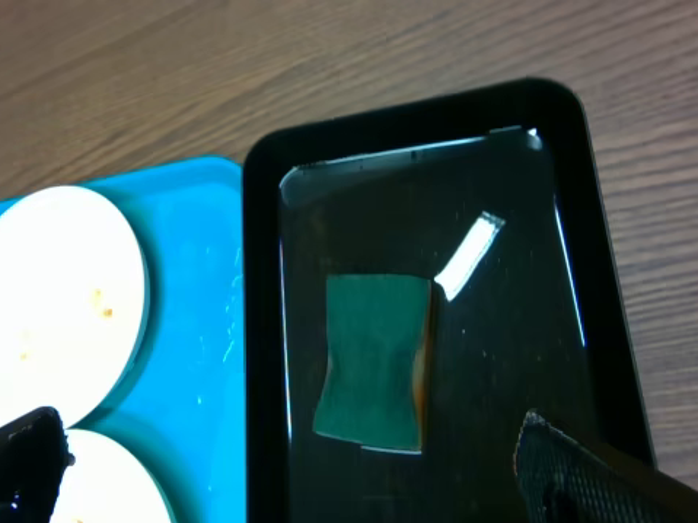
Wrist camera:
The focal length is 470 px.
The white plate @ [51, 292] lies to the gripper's left.
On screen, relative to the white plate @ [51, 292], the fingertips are lower.
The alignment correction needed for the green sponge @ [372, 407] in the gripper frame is 1.7 in to the right and 4.0 in down.
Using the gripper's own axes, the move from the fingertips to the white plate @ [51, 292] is 7.4 in to the left, 4.2 in down and 10.0 in forward.
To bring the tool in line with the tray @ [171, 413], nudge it left.
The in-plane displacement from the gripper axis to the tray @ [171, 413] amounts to 3.2 in to the left and 6.1 in down.
